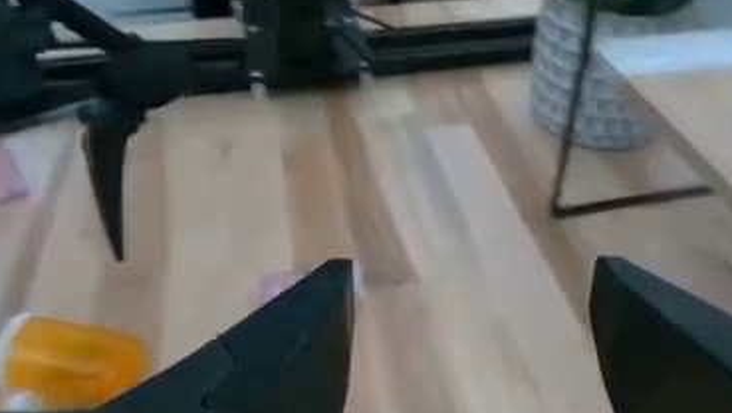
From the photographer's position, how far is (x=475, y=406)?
0.374 metres

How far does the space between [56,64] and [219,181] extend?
0.286m

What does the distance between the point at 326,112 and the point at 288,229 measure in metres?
0.171

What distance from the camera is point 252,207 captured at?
0.522m

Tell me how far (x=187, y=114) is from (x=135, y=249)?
189mm

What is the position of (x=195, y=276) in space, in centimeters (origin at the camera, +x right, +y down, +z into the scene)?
(-11.8, 4.8, 46.4)

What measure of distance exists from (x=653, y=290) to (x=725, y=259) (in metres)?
0.428

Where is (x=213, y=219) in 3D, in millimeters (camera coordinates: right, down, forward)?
(-117, 9, 512)

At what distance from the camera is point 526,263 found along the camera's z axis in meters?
0.458

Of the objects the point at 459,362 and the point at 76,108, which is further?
the point at 459,362

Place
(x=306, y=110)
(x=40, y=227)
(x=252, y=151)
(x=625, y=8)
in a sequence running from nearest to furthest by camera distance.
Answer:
(x=625, y=8) → (x=40, y=227) → (x=252, y=151) → (x=306, y=110)

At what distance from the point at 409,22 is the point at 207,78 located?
24.8 cm

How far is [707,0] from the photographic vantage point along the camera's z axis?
19.44 inches

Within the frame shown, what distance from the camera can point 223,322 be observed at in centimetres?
43.1

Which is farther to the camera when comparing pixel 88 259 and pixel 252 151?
pixel 252 151

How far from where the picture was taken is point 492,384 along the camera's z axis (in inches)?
15.15

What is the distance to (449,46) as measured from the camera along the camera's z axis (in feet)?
2.293

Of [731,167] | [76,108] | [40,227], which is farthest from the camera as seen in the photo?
[40,227]

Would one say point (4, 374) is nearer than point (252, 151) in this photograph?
Yes

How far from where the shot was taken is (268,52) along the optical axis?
0.667 metres

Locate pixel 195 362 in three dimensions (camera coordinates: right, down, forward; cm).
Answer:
(-1.8, 1.7, 7.1)

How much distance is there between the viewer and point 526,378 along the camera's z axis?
1.266ft
